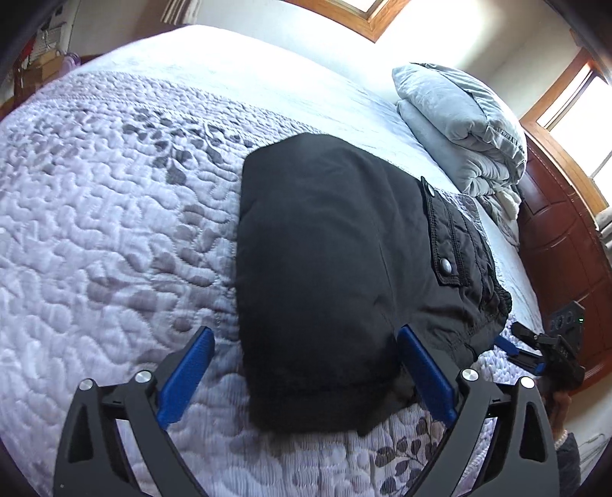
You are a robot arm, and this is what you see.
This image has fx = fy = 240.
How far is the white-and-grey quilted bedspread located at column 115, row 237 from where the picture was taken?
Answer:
about 13.9 centimetres
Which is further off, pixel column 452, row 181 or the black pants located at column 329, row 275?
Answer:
pixel column 452, row 181
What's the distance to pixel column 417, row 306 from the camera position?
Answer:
about 16.3 centimetres
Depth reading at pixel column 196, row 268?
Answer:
about 16.7 centimetres
